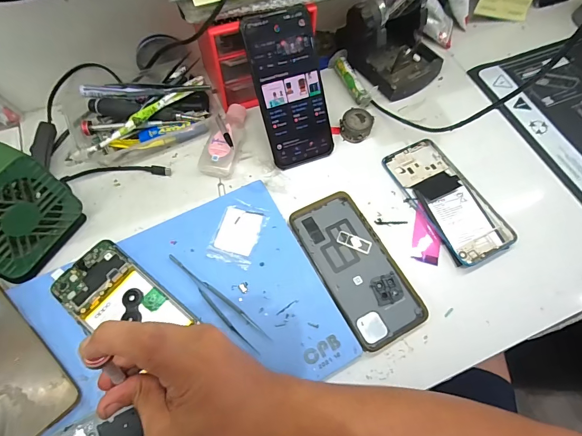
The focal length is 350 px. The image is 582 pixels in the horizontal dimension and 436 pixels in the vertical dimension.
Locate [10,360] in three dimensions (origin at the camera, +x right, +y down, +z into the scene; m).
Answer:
(-0.247, 0.125, 0.315)

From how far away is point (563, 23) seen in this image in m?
0.585

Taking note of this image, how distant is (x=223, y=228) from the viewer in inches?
15.26

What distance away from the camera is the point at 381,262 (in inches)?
14.95

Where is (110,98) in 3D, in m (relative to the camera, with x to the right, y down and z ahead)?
(-0.218, -0.144, 0.429)

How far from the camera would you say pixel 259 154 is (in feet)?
1.433

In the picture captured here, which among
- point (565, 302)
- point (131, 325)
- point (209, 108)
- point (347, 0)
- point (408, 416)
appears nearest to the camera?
point (131, 325)

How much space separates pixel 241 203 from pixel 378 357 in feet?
0.706

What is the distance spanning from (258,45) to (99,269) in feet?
0.932

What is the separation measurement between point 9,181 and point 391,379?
0.384 meters

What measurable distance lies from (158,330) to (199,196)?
0.232 m

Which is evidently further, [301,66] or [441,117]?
[441,117]

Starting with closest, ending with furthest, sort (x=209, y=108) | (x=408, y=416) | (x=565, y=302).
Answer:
(x=408, y=416), (x=565, y=302), (x=209, y=108)

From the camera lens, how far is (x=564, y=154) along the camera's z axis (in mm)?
455

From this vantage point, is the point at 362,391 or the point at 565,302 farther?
the point at 565,302

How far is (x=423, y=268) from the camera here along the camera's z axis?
383 millimetres

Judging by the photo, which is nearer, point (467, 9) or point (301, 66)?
point (301, 66)

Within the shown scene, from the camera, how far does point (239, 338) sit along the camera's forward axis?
33.7 cm

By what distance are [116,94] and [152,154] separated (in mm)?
81

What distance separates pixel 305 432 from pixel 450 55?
21.59 inches

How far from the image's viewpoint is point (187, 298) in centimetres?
35.1

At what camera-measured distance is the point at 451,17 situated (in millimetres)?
552

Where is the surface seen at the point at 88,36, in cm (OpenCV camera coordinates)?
(-23.7, -21.2, 41.8)
